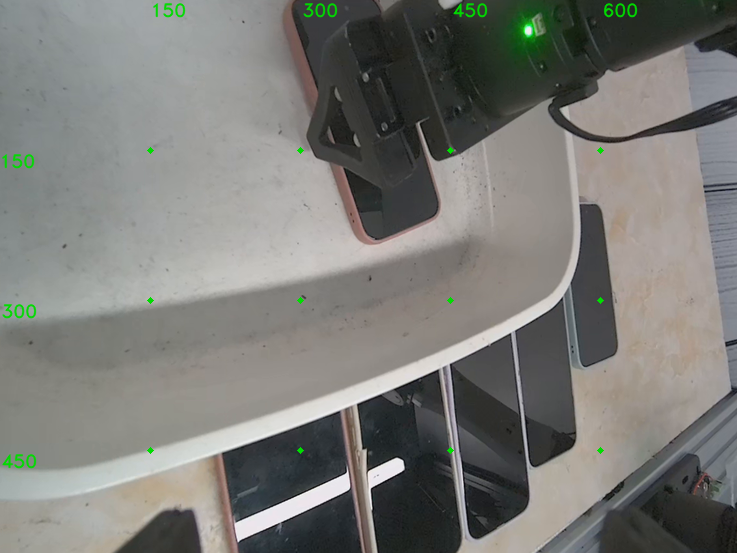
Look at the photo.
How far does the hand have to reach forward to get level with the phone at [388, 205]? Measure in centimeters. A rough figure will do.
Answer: Approximately 21 centimeters.
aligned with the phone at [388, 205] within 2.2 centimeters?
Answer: Yes.
